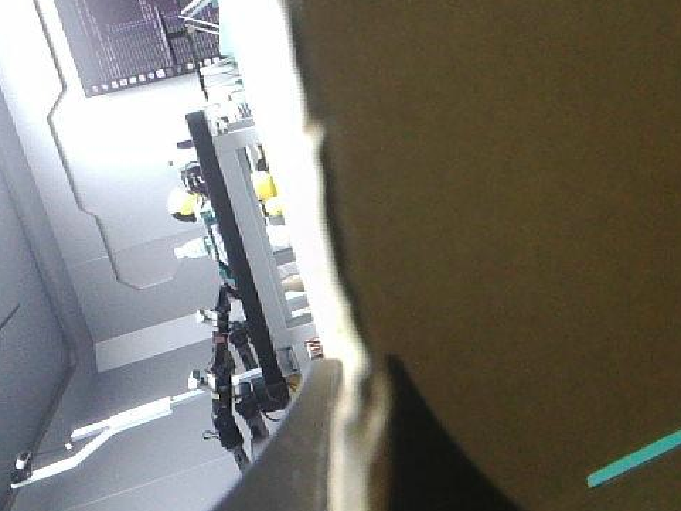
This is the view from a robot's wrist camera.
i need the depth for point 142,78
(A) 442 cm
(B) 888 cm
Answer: A
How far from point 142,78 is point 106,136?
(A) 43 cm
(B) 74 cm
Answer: A
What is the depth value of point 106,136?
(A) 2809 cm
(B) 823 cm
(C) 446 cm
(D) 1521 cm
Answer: C
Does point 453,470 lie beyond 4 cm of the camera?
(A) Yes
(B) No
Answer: A
